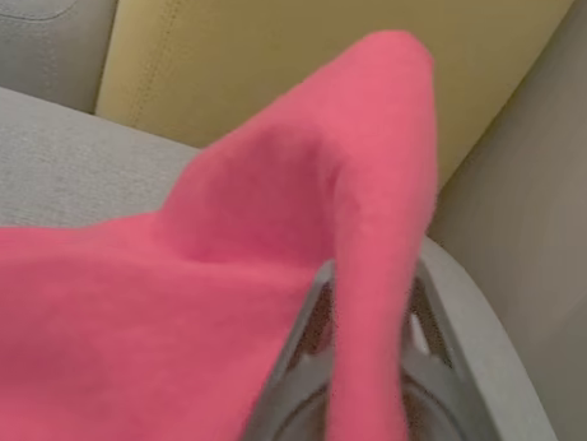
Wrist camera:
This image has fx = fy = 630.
Is it the case that the spot at <543, 193> lies farther from the camera than the spot at <113, 152>? Yep
